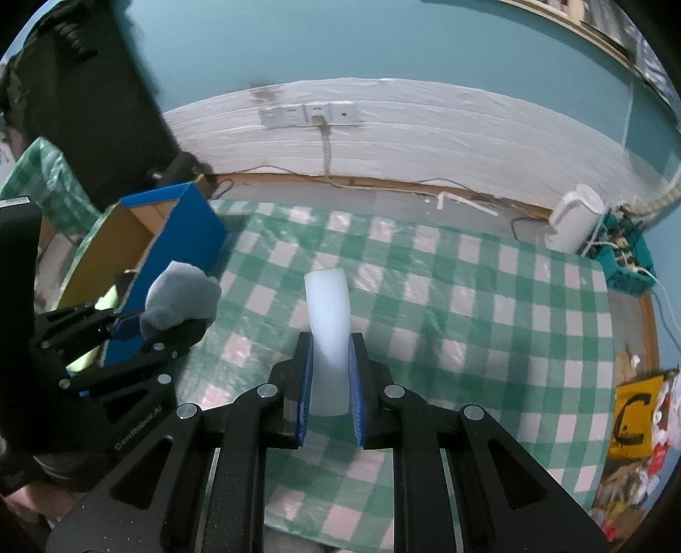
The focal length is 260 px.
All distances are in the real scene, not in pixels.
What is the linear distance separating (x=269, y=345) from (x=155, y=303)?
0.172m

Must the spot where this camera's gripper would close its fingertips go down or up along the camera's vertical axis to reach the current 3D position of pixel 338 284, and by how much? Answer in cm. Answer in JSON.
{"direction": "up", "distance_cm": 3.2}

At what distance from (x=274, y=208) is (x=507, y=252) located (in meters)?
0.337

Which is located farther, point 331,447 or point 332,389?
point 331,447

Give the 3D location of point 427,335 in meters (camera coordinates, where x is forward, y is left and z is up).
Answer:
(0.279, -0.111, -0.068)

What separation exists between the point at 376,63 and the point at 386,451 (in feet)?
2.654

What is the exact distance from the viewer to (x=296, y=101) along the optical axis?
0.693 meters

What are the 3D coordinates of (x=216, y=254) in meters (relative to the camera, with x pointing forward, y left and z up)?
(0.369, 0.170, 0.033)

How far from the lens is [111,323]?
4.94 inches

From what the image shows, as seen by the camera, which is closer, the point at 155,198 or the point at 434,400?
the point at 434,400

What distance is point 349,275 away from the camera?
0.325m

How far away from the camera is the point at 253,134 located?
84.3 centimetres

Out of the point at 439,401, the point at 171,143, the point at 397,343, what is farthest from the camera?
the point at 171,143

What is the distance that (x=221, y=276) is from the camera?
331 mm

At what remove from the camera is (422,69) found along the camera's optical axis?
49.8 cm

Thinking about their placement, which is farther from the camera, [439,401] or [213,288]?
[439,401]

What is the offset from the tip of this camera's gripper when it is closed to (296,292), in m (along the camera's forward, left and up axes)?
(0.192, 0.042, 0.016)

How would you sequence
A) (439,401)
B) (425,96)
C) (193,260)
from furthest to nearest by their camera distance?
(425,96), (193,260), (439,401)

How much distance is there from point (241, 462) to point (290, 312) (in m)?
0.265

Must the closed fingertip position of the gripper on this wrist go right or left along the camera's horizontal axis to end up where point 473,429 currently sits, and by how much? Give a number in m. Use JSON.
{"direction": "right", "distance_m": 0.038}

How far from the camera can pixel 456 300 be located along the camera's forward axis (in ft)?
0.949

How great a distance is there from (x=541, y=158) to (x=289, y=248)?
0.817 m

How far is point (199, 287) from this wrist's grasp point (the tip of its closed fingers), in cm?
9.3

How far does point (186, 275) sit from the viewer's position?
0.484 feet

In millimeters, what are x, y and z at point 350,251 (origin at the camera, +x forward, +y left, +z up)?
(336, -27, 32)

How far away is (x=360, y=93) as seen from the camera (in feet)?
2.032

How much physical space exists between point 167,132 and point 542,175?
147.0 centimetres
